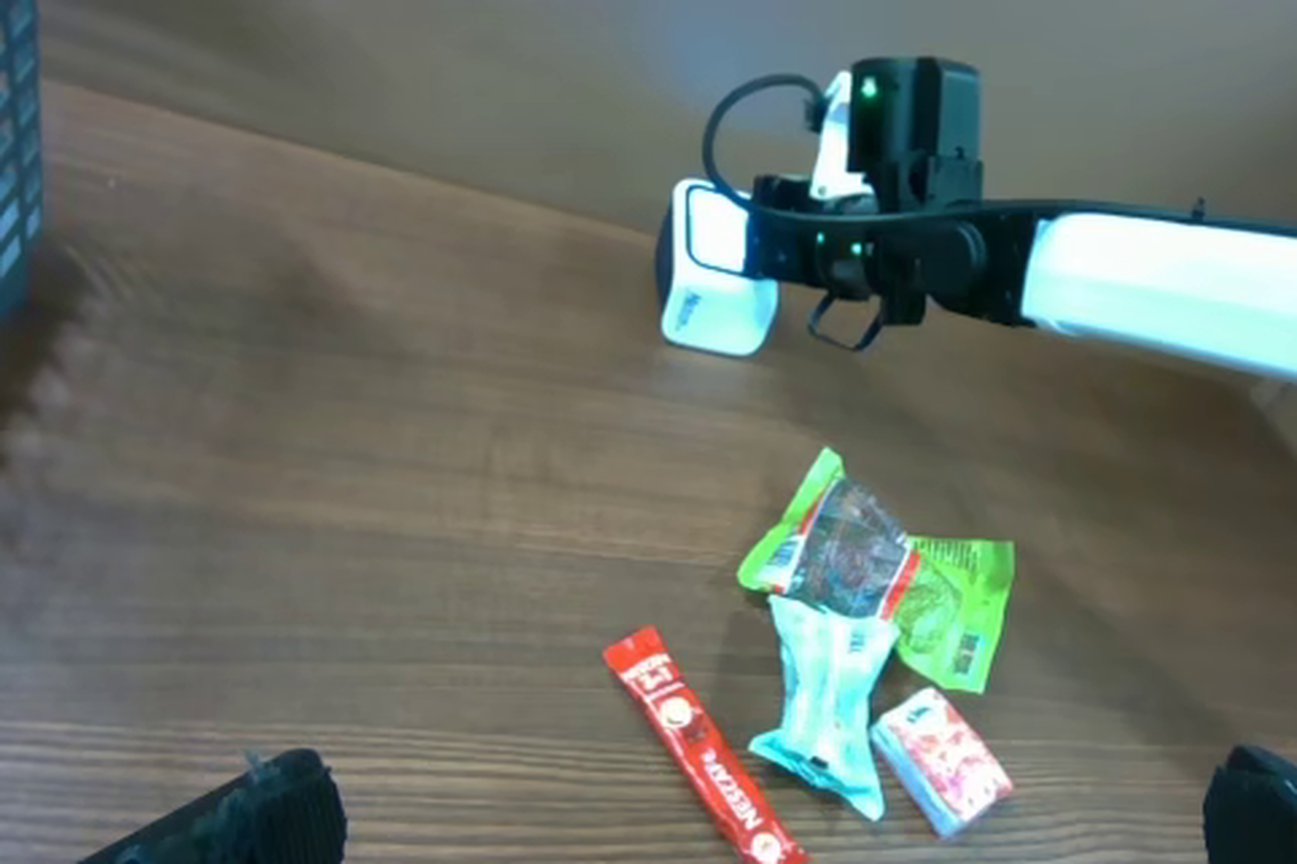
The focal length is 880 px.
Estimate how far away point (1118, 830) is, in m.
0.55
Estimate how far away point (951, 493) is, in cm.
71.9
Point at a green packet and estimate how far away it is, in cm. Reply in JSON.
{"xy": [838, 555], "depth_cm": 56.4}
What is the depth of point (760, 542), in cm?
59.5
